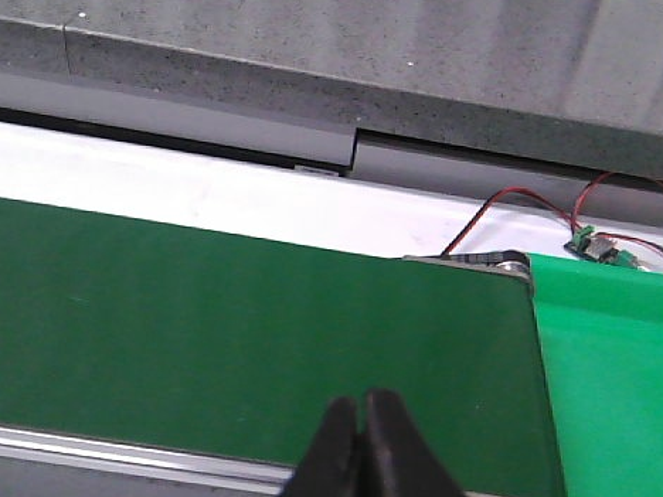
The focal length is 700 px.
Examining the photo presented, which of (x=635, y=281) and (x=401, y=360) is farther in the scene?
(x=635, y=281)

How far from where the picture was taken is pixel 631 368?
454mm

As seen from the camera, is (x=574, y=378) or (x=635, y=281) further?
(x=635, y=281)

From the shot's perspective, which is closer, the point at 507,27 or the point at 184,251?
the point at 184,251

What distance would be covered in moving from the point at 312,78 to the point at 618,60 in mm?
295

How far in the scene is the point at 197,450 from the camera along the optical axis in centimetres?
29.6

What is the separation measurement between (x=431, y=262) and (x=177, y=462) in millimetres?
188

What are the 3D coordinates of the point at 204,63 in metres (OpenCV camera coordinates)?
(-0.095, -0.139, 0.529)

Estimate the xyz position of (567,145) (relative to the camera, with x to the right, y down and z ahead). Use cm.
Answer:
(18.2, -8.0, 53.6)

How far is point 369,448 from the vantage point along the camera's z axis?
0.301 feet

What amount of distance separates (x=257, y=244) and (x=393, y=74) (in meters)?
0.212

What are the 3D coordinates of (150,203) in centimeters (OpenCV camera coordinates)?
(-13.5, -3.4, 53.1)

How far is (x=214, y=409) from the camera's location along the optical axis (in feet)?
1.025

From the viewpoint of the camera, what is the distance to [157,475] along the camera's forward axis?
0.979 ft

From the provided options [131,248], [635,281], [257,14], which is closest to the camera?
[131,248]

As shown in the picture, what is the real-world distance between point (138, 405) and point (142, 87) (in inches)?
12.31

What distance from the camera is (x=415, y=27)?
63.0cm

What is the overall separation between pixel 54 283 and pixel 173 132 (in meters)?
0.251

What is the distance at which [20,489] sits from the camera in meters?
0.322

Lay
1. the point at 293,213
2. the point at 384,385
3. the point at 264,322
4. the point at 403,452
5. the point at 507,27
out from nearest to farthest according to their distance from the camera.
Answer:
1. the point at 403,452
2. the point at 384,385
3. the point at 264,322
4. the point at 293,213
5. the point at 507,27

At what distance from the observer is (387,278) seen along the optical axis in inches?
15.58

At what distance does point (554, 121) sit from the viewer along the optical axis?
20.66 inches

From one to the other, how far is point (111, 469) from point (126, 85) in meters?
0.339
